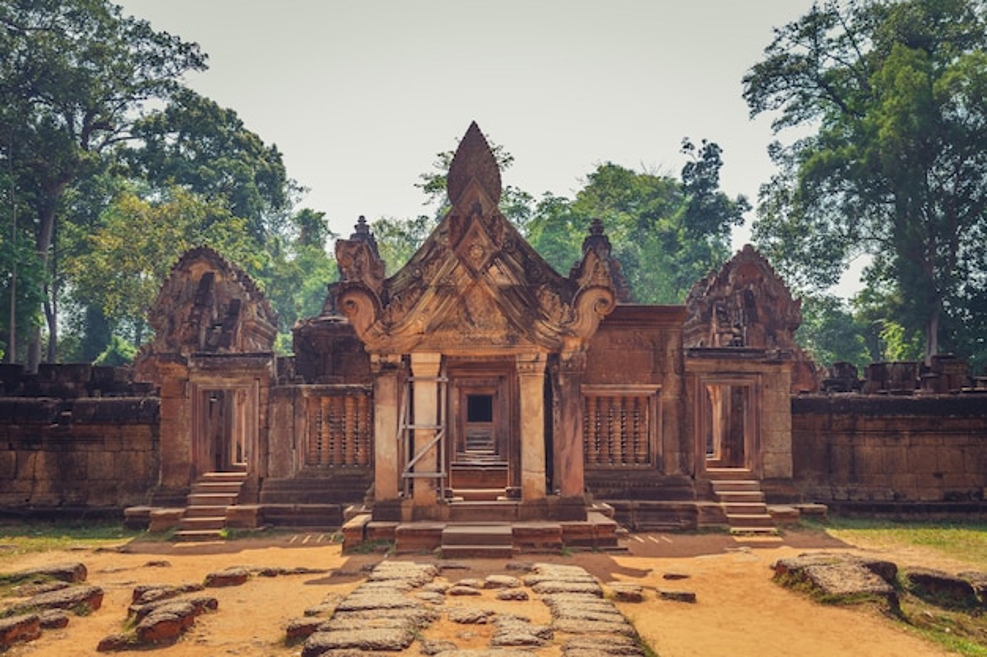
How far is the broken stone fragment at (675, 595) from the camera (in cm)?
770.3
